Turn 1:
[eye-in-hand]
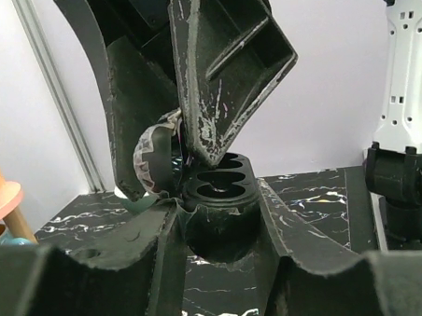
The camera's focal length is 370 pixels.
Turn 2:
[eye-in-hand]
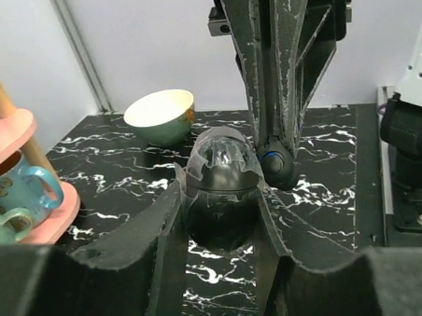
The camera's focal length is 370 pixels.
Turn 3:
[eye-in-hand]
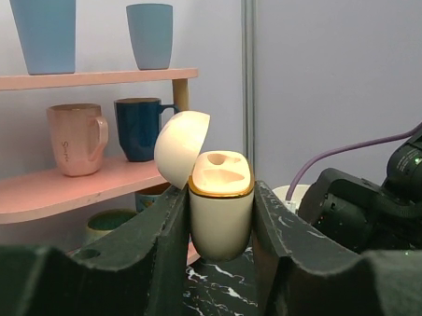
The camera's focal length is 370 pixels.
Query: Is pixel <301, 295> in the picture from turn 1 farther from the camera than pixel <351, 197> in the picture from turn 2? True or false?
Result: False
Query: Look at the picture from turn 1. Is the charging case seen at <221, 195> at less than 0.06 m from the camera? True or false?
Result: False
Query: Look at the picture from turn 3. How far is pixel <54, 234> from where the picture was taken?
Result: About 0.735 m
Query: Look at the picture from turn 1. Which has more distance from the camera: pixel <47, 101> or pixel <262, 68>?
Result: Pixel <47, 101>
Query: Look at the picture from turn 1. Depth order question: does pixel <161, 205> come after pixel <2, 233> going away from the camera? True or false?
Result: False
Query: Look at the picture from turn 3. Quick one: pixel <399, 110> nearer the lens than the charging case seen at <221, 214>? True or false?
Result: False
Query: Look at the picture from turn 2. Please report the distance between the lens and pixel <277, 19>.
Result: About 0.142 m
